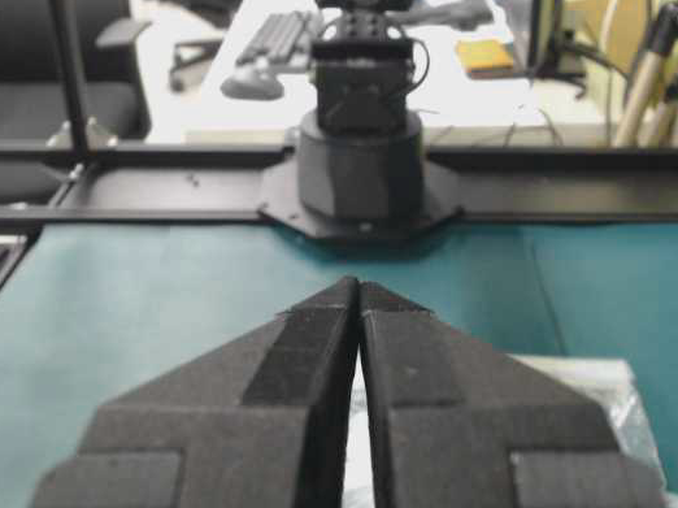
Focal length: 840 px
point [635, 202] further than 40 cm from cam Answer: Yes.
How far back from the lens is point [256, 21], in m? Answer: 1.514 m.
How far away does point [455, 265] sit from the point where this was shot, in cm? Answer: 73.6 cm.
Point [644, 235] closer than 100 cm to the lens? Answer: Yes.
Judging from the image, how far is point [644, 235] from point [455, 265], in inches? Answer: 7.4 in.
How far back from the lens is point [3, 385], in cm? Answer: 60.1 cm.
